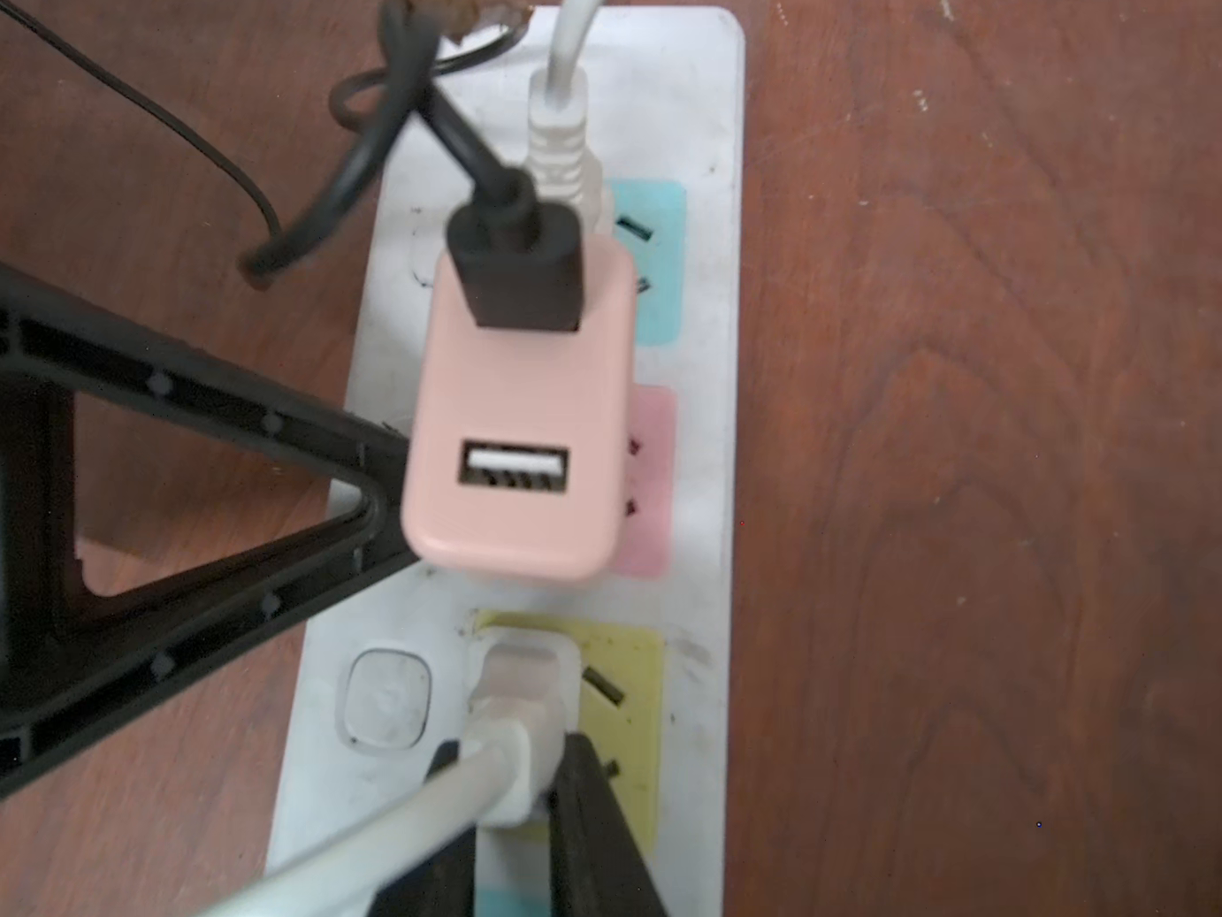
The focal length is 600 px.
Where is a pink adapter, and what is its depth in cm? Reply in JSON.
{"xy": [520, 432], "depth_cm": 7.3}
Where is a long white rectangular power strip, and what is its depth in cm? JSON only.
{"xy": [384, 668], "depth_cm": 13.0}
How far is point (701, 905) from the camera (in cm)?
11.6
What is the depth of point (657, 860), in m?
0.118
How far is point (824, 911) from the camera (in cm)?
11.7
